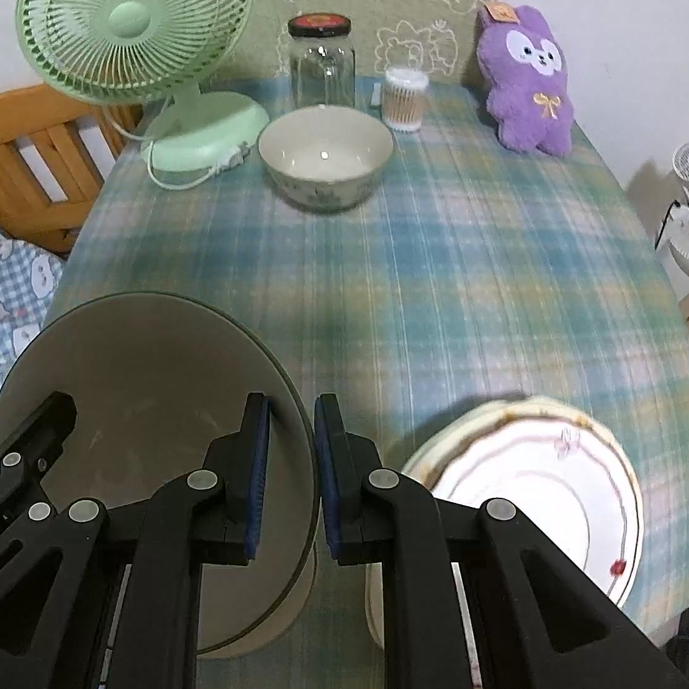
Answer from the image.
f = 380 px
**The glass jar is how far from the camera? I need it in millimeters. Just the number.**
348

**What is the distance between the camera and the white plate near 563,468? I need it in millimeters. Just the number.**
187

